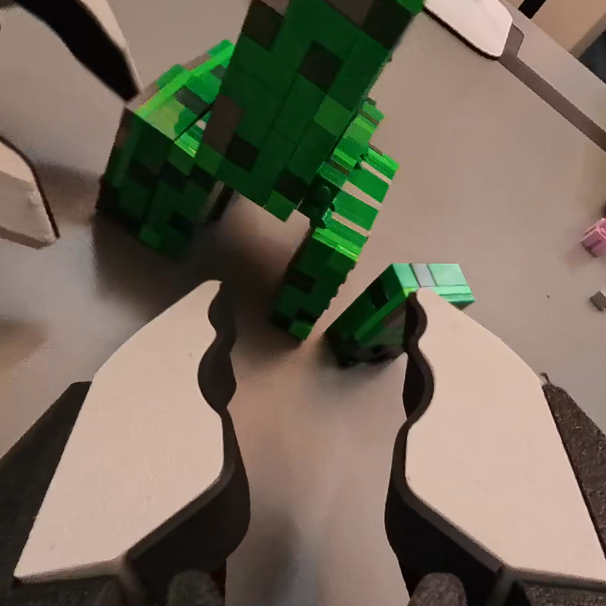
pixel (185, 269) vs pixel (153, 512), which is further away pixel (185, 269)
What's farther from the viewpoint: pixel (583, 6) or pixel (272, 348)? pixel (583, 6)
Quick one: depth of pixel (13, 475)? approx. 0.073 m
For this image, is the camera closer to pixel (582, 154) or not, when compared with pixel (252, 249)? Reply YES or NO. NO
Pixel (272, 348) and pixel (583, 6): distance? approx. 4.007 m
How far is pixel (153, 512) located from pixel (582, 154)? approx. 0.480 m
